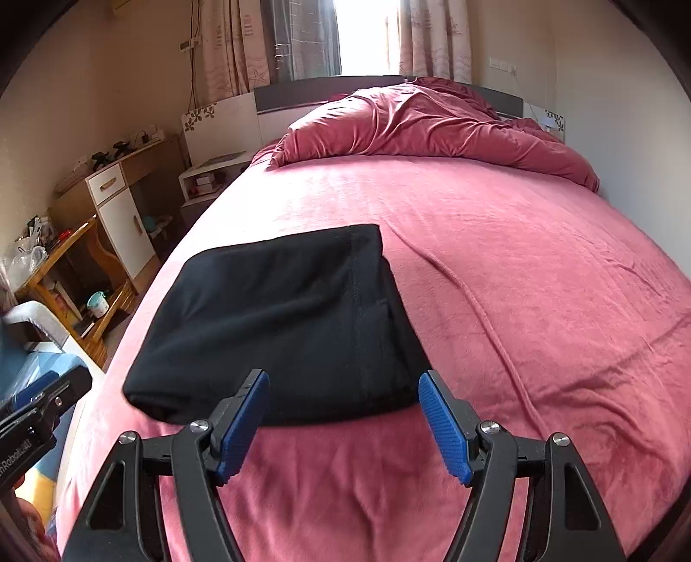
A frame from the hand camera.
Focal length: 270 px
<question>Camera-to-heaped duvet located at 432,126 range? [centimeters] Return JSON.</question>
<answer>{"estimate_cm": 83.6}</answer>
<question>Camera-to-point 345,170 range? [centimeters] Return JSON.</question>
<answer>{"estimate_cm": 77.8}</answer>
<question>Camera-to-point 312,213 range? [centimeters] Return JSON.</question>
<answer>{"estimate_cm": 54.2}</answer>
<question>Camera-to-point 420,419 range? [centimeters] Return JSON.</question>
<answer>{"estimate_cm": 21.8}</answer>
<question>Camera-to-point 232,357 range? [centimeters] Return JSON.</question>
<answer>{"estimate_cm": 20.7}</answer>
